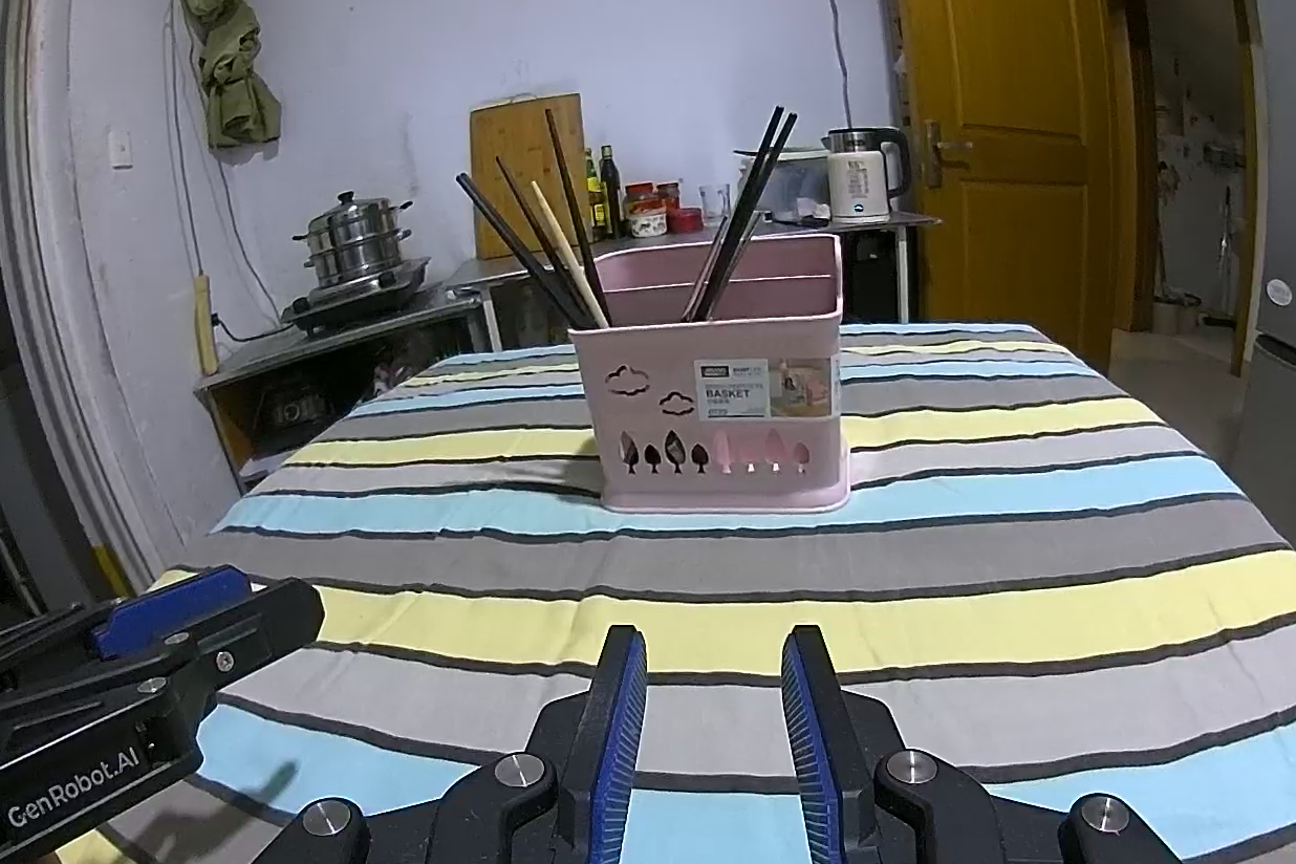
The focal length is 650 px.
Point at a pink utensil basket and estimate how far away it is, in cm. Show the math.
Position in the image: (721, 412)
Edges: (583, 380), (838, 371)
Apparent size = √((838 − 583)² + (380 − 371)²) = 255 px
Real size ≈ 13.8 cm
Depth = focal length × real size ÷ apparent size = 650 × 13.8 ÷ 255 = 35.2 cm
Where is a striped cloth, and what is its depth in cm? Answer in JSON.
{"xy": [1071, 611], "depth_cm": 25.0}
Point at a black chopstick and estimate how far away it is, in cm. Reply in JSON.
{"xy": [576, 318], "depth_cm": 34.4}
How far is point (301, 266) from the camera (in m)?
1.50
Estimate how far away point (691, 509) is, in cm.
37.0
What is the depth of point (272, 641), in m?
0.13
